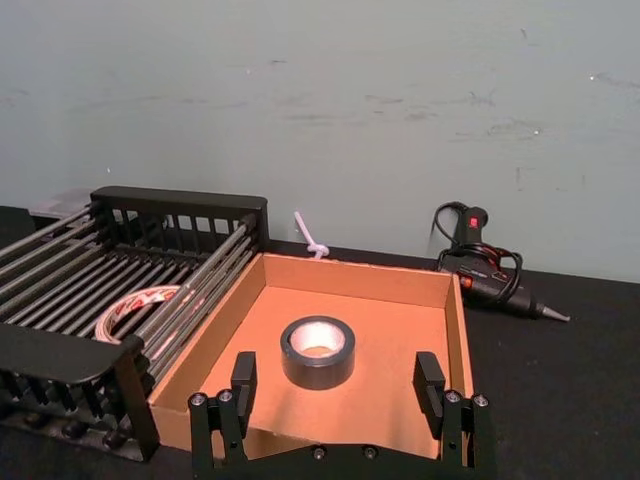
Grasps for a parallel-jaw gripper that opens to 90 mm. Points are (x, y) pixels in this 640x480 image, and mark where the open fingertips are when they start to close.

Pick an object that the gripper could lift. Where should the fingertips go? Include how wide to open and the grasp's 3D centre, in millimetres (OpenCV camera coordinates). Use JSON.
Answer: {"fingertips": [[268, 360], [367, 356]], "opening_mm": 80, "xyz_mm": [-3, 92, 319]}

